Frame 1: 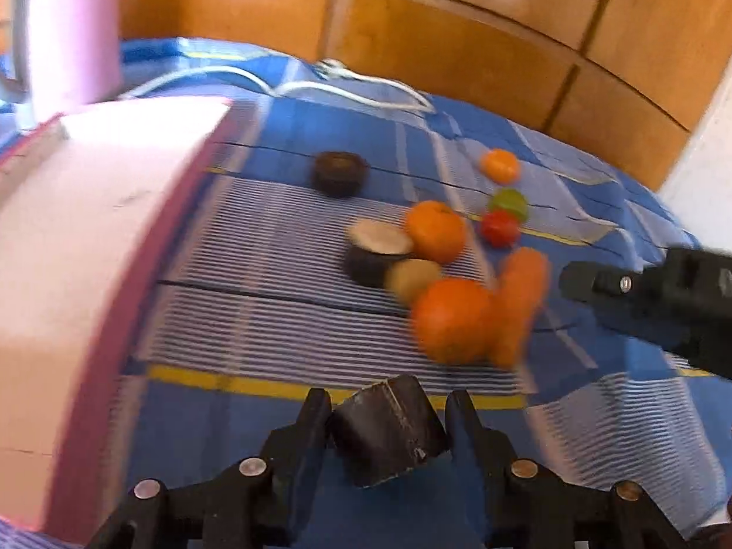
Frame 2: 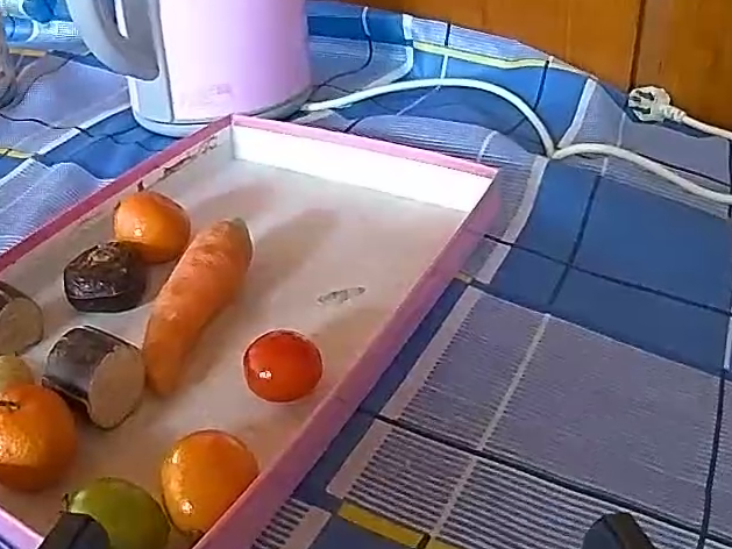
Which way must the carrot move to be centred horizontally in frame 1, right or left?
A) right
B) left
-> B
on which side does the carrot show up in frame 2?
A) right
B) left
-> B
